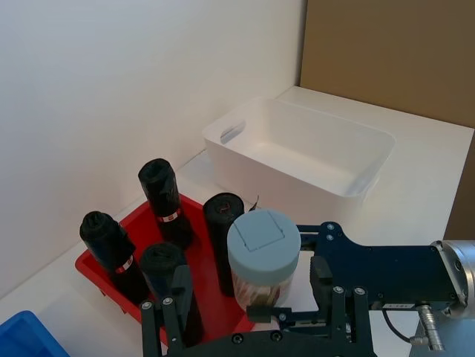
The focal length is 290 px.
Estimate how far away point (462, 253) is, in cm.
21.1
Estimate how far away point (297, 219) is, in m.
0.483
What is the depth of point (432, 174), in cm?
58.7
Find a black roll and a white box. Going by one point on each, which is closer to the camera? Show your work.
Black roll: pixel (157, 178), depth: about 36.7 cm
White box: pixel (310, 163), depth: about 62.4 cm
Depths: 36.7 < 62.4
Closer: black roll
